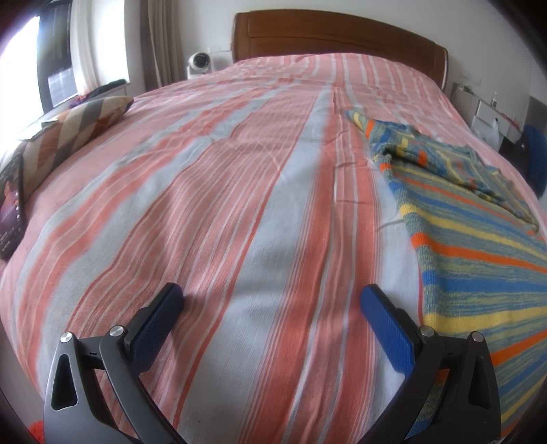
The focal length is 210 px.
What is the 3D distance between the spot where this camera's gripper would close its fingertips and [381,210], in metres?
0.089

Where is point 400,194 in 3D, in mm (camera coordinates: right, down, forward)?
(99, -24, 140)

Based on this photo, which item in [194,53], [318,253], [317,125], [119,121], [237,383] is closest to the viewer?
[237,383]

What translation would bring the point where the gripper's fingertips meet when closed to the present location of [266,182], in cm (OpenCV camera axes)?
(-0.4, -6.7, 2.2)

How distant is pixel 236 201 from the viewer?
138 mm

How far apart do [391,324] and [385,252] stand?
2.08 inches

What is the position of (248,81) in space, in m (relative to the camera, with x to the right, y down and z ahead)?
(-0.079, -0.474, 0.568)

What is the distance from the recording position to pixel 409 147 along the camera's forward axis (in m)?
0.190

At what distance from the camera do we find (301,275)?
0.100 m

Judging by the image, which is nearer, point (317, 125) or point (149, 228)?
point (149, 228)

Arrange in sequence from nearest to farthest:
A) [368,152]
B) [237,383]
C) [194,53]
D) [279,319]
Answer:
[237,383]
[279,319]
[368,152]
[194,53]

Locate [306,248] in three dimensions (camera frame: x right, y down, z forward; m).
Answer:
(0.018, 0.012, 0.111)

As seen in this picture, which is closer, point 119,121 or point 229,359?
point 229,359

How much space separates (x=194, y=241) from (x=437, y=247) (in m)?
0.153

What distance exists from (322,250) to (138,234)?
0.113 meters

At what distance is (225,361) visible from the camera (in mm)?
70

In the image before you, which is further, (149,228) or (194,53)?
(194,53)

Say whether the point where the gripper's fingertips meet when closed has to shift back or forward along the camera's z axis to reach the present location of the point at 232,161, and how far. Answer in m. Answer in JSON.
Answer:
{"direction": "forward", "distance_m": 0.045}

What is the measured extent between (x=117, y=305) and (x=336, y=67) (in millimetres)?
1498

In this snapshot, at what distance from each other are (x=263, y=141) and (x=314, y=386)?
0.209m

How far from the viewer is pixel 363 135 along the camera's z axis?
0.237m

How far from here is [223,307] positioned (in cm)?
8.7

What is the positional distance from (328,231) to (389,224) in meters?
0.045

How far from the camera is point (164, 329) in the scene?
0.071m

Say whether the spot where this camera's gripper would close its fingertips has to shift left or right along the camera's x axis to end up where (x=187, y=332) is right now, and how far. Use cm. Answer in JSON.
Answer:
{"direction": "left", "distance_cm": 3.7}

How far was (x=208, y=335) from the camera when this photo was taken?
0.077 meters

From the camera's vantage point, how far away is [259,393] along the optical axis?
6.1cm
